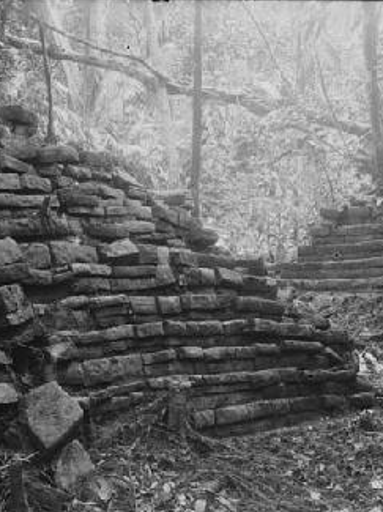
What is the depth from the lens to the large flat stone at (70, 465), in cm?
456.6
